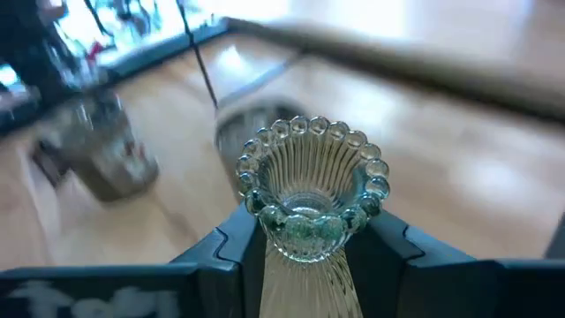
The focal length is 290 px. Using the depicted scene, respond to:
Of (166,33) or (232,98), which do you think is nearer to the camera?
(232,98)

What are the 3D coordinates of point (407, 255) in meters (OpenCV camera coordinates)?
(0.027, 0.021, 0.061)

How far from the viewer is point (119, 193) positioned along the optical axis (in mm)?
299

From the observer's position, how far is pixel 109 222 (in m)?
0.289

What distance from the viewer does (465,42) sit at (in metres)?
0.427

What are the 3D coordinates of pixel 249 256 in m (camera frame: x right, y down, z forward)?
(-0.007, 0.023, 0.066)

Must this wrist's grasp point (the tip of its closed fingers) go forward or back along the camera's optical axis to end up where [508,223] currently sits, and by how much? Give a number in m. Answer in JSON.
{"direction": "forward", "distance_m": 0.123}

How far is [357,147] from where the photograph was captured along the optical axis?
0.289ft

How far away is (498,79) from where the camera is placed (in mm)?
351

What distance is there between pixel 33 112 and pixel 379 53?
558 mm

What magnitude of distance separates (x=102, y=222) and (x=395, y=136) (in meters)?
0.327

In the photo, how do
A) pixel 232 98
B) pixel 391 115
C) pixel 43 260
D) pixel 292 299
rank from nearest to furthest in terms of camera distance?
1. pixel 292 299
2. pixel 43 260
3. pixel 391 115
4. pixel 232 98

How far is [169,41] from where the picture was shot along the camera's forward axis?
60.3 centimetres

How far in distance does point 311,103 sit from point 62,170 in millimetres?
295

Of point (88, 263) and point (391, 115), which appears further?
point (391, 115)

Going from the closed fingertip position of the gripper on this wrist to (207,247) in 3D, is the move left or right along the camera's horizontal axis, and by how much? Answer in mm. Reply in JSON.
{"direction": "left", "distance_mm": 27}

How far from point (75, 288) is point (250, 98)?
0.406 meters

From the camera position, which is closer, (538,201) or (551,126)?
(538,201)

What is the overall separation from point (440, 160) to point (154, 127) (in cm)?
36.4

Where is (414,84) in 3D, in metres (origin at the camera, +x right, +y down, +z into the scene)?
(0.184, -0.101, 0.390)

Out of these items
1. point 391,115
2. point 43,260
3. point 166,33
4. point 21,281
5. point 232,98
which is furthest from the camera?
point 166,33

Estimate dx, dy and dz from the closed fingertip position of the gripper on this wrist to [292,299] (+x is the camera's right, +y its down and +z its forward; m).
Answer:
(-0.002, 0.087, 0.104)

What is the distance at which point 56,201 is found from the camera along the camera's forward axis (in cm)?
32.1

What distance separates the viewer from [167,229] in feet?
0.897

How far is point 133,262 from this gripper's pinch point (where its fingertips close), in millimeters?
213

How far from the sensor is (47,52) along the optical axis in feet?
1.423
